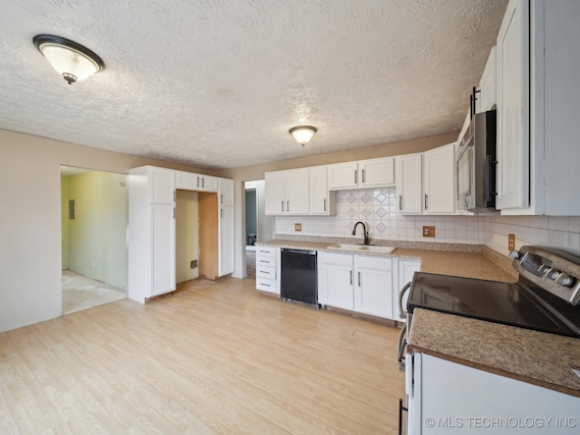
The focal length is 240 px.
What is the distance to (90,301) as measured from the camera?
141 inches

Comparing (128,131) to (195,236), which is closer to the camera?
(128,131)

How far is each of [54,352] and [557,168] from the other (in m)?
3.72

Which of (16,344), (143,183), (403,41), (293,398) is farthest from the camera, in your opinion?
(143,183)

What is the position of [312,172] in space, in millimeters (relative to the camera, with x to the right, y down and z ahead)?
(336, -685, 3664)

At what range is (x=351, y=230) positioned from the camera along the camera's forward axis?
3662mm

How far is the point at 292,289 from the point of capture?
352 cm

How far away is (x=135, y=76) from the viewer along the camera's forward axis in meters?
1.66

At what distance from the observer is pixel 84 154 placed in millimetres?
3185

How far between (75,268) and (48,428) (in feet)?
16.0

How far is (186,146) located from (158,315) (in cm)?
234

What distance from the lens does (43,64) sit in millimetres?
1502

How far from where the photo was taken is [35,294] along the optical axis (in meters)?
2.81

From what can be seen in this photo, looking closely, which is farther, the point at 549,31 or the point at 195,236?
the point at 195,236

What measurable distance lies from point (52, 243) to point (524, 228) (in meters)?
4.83

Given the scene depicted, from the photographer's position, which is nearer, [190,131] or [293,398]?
[293,398]

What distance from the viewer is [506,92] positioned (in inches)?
37.4

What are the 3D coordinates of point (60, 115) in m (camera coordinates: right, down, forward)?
(-2.24, -0.99, 2.26)

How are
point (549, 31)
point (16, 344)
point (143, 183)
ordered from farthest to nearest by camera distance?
1. point (143, 183)
2. point (16, 344)
3. point (549, 31)

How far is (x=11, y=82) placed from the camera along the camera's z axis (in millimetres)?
1679

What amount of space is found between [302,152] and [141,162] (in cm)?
265

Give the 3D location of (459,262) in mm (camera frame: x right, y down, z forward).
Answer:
(1605, 428, 2318)

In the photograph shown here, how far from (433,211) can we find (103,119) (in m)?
3.67
